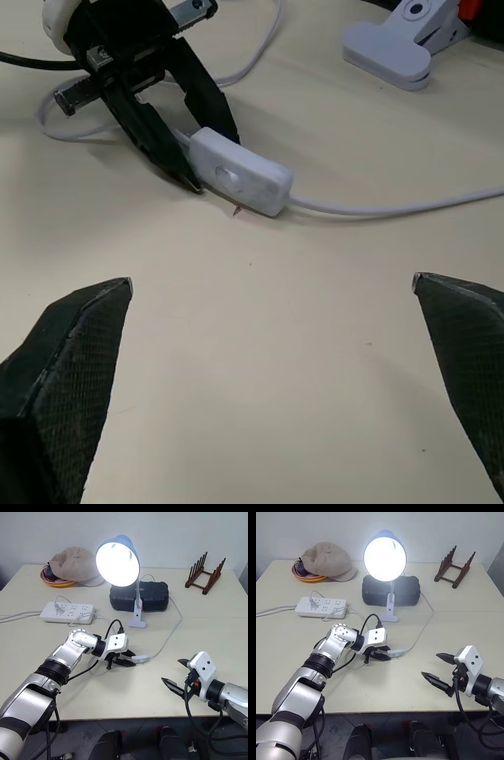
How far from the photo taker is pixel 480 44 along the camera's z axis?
1.143 feet

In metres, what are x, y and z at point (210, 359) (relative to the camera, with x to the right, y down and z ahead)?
(-0.017, 0.044, 0.169)

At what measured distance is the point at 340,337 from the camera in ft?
0.581

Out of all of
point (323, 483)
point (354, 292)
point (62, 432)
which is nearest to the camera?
point (62, 432)

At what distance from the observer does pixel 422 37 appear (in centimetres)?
31.8

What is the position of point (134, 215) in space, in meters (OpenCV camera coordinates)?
(-0.064, -0.019, 0.220)

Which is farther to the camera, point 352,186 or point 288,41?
point 288,41

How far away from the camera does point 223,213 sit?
222 millimetres

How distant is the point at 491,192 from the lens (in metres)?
0.231

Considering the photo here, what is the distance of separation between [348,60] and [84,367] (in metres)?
0.326

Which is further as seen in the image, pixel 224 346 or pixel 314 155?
pixel 314 155

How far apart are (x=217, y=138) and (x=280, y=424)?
14.8 centimetres

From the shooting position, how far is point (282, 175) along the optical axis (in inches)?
8.26

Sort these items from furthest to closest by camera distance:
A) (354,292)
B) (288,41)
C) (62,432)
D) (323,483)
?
(288,41) → (354,292) → (323,483) → (62,432)

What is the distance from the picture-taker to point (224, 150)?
220 mm

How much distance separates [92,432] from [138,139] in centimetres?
18.4

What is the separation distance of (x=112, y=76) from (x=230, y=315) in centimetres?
14.6

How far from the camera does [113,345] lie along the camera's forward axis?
89mm

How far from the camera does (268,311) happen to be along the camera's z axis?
186 mm

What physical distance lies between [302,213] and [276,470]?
0.417 feet

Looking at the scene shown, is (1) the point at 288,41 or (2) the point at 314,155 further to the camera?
(1) the point at 288,41

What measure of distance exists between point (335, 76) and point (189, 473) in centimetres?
28.6

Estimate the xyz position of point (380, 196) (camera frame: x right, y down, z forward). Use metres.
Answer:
(0.071, -0.030, 0.231)
